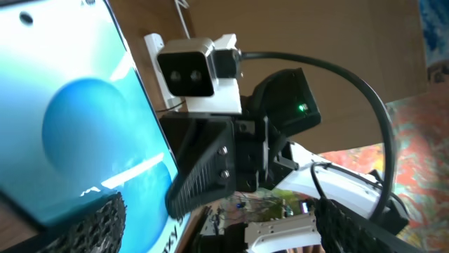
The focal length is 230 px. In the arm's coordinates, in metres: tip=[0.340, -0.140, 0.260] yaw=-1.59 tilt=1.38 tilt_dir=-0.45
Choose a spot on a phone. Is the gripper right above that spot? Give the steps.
Phone: pixel (85, 148)
Spot straight below the gripper: (139, 218)
Error right in the image ≈ -0.043 m
Error up in the image ≈ 0.013 m
Image right, in the arm's axes = (cos(yaw), sin(yaw)) = (cos(-1.59), sin(-1.59)) = (-0.019, -1.000)
Image up, in the arm's axes = (-sin(yaw), cos(yaw)) = (1.000, -0.019)
Move = error right * image right + error up * image up = -0.043 * (-0.019, -1.000) + 0.013 * (1.000, -0.019) = (0.014, 0.043) m
New position = tip + move = (0.340, -0.140) + (0.014, 0.043) = (0.354, -0.097) m
Distance to move = sqrt(0.014^2 + 0.043^2) = 0.045 m
Lined up (within 0.02 m)? 0.045 >= 0.02, so no
